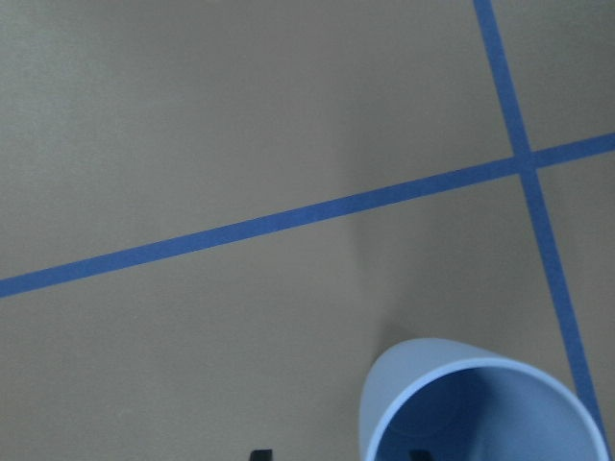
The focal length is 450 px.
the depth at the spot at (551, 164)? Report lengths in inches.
10.1

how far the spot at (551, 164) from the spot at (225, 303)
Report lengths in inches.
8.0

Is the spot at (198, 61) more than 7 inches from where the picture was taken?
yes

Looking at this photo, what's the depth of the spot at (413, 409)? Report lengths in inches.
9.8

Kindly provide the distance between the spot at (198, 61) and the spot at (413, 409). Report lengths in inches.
9.2

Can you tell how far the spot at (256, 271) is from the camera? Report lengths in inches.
10.1

